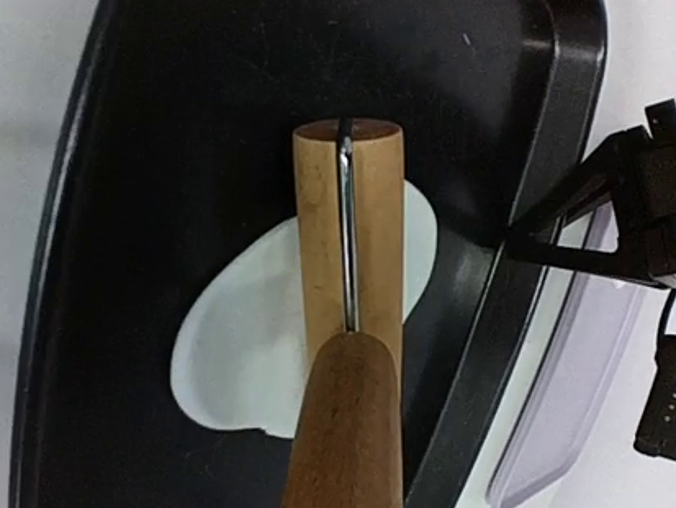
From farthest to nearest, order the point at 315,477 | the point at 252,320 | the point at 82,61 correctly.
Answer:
the point at 252,320, the point at 82,61, the point at 315,477

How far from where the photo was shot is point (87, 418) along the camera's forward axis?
0.458ft

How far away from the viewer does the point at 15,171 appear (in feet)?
0.360

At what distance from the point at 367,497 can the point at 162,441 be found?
0.095 metres

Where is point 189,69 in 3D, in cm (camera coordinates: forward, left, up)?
(13.2, 3.7, 4.6)

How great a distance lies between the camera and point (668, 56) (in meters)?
0.421

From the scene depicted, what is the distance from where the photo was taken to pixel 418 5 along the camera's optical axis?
0.183 m

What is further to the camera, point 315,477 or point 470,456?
point 470,456

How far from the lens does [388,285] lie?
0.150 m

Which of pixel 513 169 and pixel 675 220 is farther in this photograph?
pixel 513 169

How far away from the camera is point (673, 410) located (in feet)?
0.675

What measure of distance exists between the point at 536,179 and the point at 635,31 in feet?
0.591

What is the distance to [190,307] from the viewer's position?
15.4cm

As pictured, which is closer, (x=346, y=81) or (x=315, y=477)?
(x=315, y=477)

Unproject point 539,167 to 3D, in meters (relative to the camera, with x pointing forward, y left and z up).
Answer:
(0.272, -0.102, 0.044)

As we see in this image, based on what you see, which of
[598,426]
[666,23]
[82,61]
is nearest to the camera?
[82,61]

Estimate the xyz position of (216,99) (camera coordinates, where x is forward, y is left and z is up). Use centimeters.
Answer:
(14.0, 3.1, 4.0)

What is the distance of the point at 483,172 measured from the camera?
0.244 meters

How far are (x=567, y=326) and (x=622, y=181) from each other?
18.2 centimetres

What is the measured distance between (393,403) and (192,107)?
0.087 metres

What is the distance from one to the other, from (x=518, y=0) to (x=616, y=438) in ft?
1.770

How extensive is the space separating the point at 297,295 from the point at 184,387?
4.6 cm

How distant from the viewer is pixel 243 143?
151 mm
